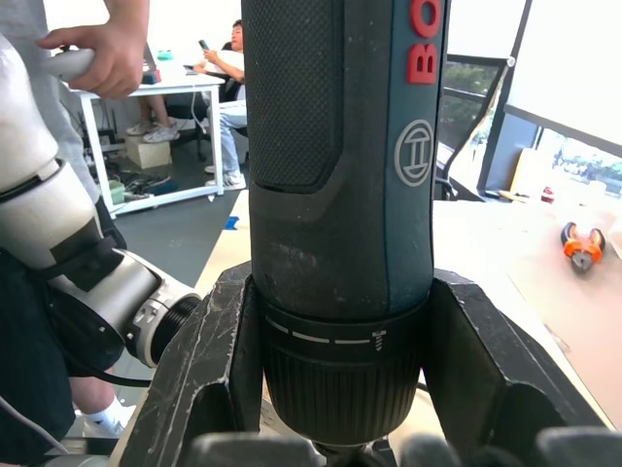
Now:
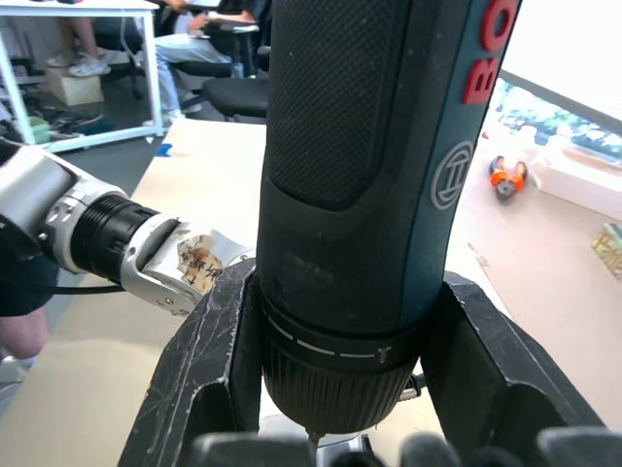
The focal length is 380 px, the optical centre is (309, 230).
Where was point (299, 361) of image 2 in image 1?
on the gripper
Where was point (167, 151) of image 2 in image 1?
[234, 224]
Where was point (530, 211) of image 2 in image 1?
[613, 285]
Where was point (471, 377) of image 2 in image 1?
on the gripper
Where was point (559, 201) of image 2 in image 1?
out of view
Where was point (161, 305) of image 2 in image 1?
hidden
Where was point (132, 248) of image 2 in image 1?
hidden
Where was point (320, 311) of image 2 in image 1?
on the gripper
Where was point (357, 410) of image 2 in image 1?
on the gripper
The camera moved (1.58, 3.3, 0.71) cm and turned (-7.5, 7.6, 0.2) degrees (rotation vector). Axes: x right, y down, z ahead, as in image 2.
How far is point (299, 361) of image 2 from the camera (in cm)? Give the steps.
In image 1: it moves with the camera, so can't triangulate
Depth by eye ≈ 7.4 cm
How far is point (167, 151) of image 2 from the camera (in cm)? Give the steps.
In image 1: (234, 224)
Lens distortion: small
Without the rotation = (234, 224) rotated by (7.5, -7.6, -0.2) degrees = (179, 173)
Parallax in y = 173 - 151 = 22 px
Pixels from centre = 173 - 230 = -57 px
Depth = (focal length · move down - pixels from centre · move ahead) / parallax = (380 · 3.3 - (-57) · 0.71) / 22 = (1254 - (-40.47)) / 22 = 1294.47 / 22 = 58.8 cm
